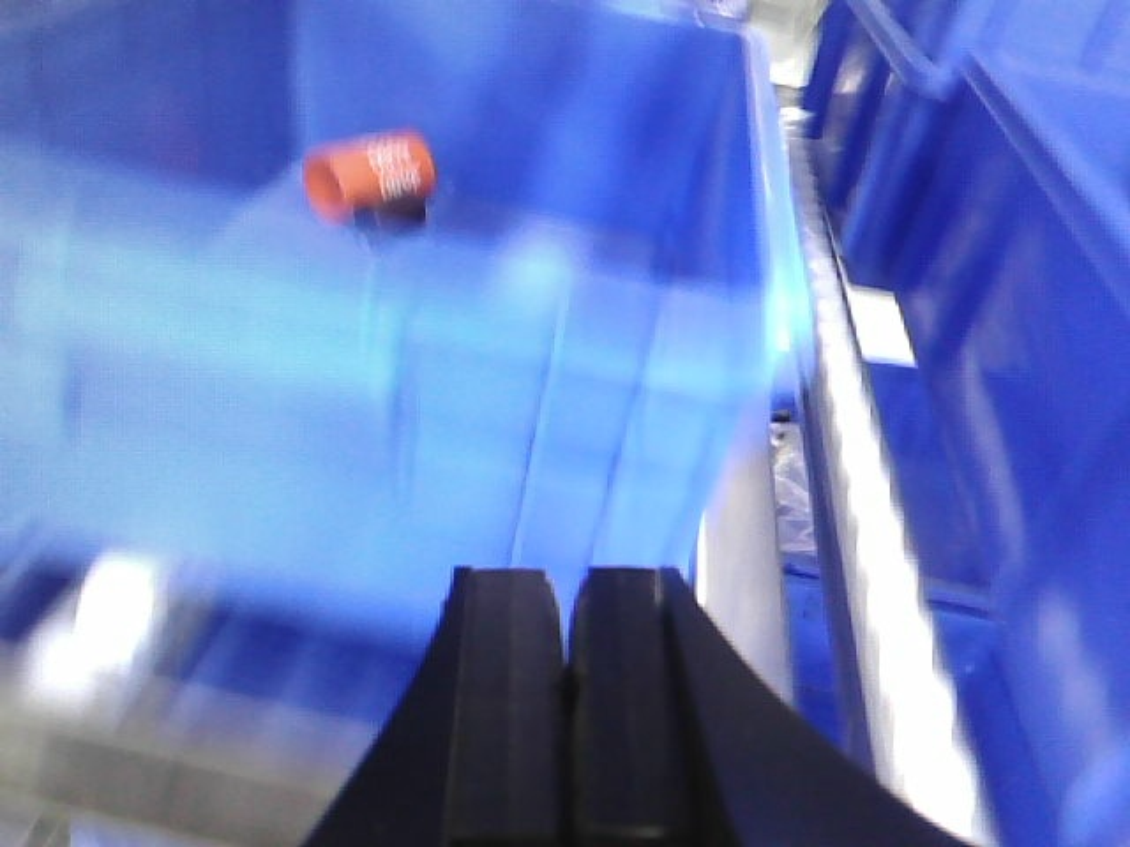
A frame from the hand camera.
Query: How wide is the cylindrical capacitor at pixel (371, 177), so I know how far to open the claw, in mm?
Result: roughly 52 millimetres
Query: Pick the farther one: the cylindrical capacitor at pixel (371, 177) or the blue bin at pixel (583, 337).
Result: the cylindrical capacitor
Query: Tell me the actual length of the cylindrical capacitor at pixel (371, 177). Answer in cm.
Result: roughly 8.8 centimetres
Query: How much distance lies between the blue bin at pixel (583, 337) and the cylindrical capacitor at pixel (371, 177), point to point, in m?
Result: roughly 0.382 metres
